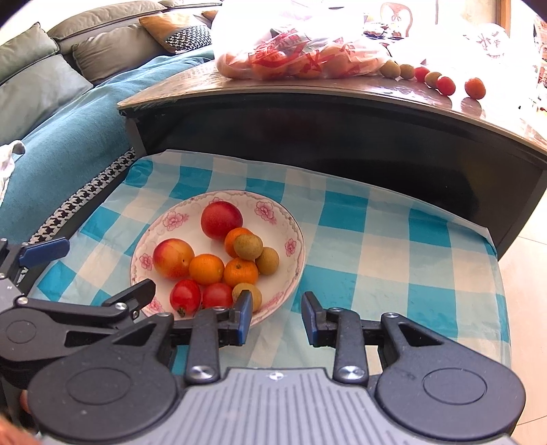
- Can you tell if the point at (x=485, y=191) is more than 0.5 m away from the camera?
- No
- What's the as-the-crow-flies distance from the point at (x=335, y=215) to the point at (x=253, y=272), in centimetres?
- 13.5 cm
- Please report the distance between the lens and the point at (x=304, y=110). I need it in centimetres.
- 26.2 cm
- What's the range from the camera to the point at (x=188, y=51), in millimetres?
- 956 mm
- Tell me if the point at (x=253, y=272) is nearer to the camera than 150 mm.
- No
